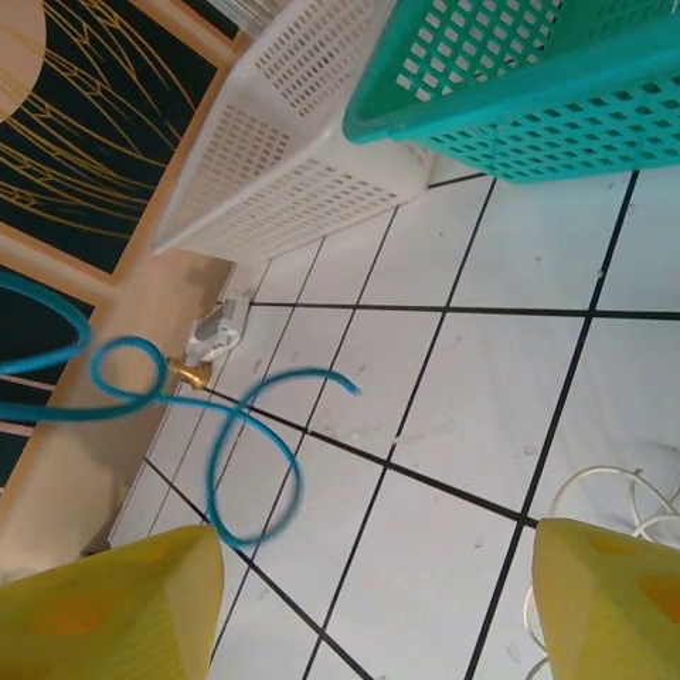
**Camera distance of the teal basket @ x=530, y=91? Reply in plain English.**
The depth of the teal basket @ x=530, y=91 is 0.19 m.

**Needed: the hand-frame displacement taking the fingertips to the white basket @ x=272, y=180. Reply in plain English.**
Along the gripper's own axes, the white basket @ x=272, y=180 is offset from the fingertips by 0.06 m left, 0.00 m up and 0.32 m forward.

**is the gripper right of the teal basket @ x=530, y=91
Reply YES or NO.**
NO.

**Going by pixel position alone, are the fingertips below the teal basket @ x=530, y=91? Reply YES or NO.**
YES.

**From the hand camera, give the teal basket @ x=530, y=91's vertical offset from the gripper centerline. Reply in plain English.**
The up/down offset of the teal basket @ x=530, y=91 from the tool axis, in the end effector's frame, is 0.07 m up.

